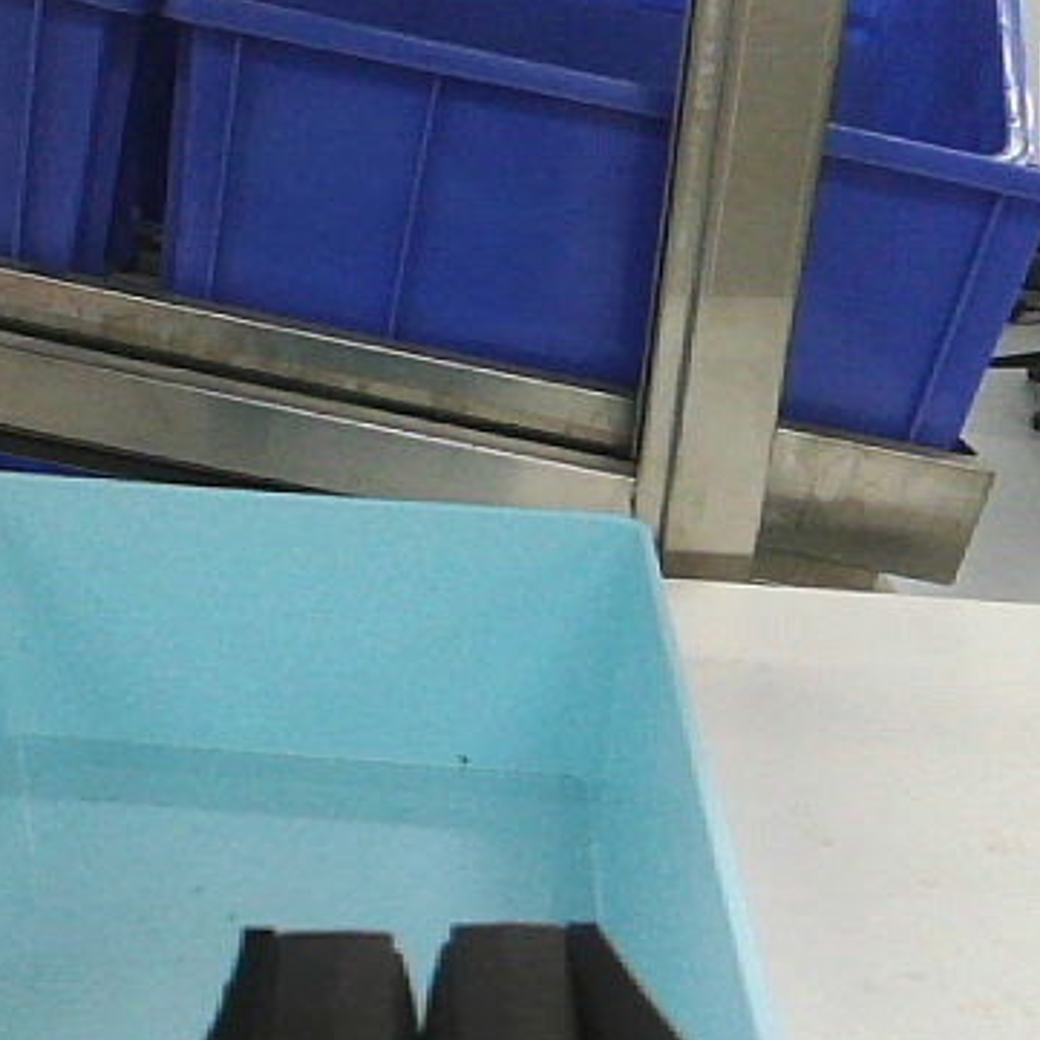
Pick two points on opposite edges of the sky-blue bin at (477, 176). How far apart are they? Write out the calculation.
Physical size ≈ 24.4 cm
Edge pixels: (173, 140), (662, 198)
Size in pixels = √((662 − 173)² + (198 − 140)²) = 492 px
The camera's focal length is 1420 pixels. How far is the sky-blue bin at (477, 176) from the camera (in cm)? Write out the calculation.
Distance from the camera = focal length × physical size / size in pixels = 1420 × 24.4 / 492 = 70.4 cm
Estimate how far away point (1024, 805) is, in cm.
52.8
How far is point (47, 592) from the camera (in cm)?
49.9
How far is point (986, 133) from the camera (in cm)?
79.6
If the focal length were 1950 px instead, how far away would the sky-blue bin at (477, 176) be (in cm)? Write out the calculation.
Distance from the camera = focal length × physical size / size in pixels = 1950 × 24.4 / 492 = 96.7 cm
